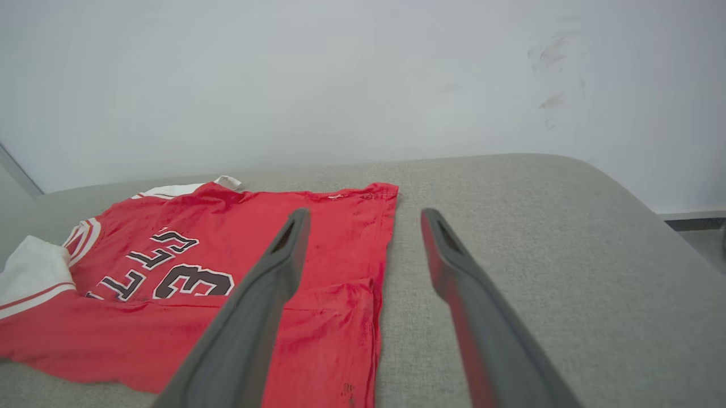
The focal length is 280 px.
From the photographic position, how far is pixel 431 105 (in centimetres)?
56.7

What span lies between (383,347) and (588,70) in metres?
0.620

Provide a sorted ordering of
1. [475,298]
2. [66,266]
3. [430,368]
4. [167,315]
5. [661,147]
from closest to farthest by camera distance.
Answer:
[475,298] → [430,368] → [167,315] → [66,266] → [661,147]

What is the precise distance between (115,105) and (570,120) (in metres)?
1.015

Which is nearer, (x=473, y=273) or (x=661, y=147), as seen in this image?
(x=473, y=273)

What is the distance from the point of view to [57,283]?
25.4 cm

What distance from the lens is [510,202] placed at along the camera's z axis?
0.324 m

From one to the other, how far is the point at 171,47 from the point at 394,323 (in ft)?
2.200

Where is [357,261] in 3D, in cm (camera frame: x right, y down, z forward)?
(-0.3, 5.9, 26.2)

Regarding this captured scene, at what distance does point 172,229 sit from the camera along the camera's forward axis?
1.073 ft

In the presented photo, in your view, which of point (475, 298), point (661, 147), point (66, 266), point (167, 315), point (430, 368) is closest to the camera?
point (475, 298)

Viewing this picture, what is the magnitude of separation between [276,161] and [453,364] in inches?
23.35

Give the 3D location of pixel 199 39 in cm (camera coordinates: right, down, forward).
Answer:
(-31.9, -31.8, 53.9)

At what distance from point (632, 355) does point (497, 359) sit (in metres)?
0.213

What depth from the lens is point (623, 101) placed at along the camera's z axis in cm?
52.5

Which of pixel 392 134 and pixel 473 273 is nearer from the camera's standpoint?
pixel 473 273

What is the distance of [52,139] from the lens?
70.8cm

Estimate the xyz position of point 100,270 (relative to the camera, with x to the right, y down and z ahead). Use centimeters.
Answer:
(-28.5, 7.8, 29.3)

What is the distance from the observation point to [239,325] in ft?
0.205

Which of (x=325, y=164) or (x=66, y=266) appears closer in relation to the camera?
(x=66, y=266)

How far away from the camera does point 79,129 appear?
67.9 centimetres

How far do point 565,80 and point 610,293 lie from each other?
46.9cm

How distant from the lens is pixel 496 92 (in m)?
0.542
